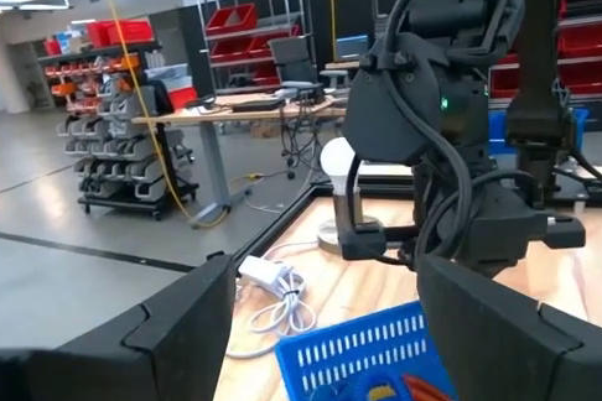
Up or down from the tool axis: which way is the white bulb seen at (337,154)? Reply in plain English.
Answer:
In the gripper frame, the vertical direction toward the white bulb seen at (337,154) is down.
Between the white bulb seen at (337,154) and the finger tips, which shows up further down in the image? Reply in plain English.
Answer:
The finger tips are further down in the image.
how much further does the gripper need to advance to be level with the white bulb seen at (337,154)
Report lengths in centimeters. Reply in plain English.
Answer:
The gripper's remaining advance to be level with the white bulb seen at (337,154) is 43.2 cm.
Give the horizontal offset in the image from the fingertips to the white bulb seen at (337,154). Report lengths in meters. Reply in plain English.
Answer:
The left/right displacement of the white bulb seen at (337,154) relative to the tool tip is 0.047 m right.
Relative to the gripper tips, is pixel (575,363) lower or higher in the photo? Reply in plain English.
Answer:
Pixel (575,363) is lower in the photo.
